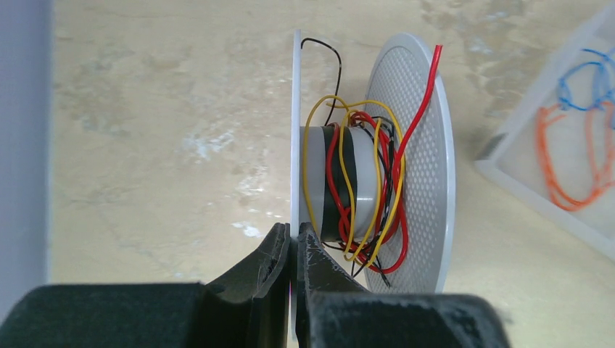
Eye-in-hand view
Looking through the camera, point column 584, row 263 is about 303 millimetres away.
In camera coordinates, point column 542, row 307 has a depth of 310 millimetres.
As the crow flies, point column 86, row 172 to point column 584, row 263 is 582 millimetres.
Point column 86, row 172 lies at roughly 407 millimetres from the camera.
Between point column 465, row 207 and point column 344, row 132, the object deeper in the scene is point column 465, row 207.
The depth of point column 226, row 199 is 371 millimetres.
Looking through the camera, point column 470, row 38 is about 319 millimetres away.
